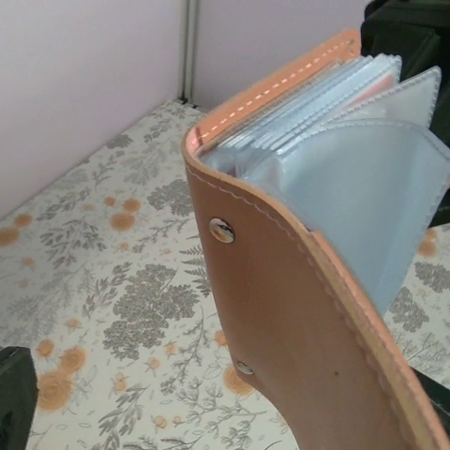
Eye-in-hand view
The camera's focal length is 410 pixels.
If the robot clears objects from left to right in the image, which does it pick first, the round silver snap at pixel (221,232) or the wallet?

the round silver snap

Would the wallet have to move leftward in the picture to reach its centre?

yes

